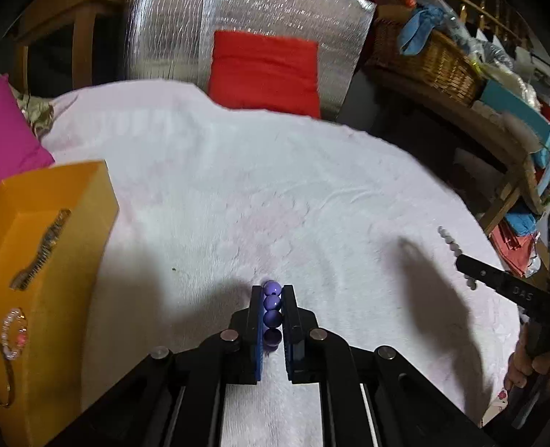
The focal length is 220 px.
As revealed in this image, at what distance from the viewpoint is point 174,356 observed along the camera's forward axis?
6.5 centimetres

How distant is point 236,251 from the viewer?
19.3 cm

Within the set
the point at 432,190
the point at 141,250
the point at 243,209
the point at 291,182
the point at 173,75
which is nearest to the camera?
the point at 141,250

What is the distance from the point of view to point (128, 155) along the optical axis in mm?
282

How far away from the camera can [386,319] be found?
0.550 ft

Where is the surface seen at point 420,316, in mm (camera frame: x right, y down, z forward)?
(148, 90, 175)

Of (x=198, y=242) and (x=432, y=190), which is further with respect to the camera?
(x=432, y=190)

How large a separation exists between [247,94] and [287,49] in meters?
0.286

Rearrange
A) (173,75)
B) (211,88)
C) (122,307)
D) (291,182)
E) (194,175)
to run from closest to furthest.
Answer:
(122,307)
(194,175)
(291,182)
(211,88)
(173,75)

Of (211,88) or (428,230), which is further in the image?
(211,88)

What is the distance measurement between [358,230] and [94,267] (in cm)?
26.8

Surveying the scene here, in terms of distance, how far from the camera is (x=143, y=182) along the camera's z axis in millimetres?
234

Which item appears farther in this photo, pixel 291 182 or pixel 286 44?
pixel 286 44

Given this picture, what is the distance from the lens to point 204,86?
74.9 cm

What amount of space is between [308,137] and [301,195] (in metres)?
0.229

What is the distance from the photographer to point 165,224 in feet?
0.647

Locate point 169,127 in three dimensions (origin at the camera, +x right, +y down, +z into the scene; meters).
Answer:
(-0.198, -0.185, 0.362)

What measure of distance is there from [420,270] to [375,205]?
11.1 cm

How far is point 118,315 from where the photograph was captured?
126 millimetres

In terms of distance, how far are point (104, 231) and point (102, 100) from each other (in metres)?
0.431

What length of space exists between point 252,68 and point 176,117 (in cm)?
41.2

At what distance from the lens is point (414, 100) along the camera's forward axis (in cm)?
59.2

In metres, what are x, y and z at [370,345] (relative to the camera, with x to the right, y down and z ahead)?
(0.077, 0.096, 0.148)
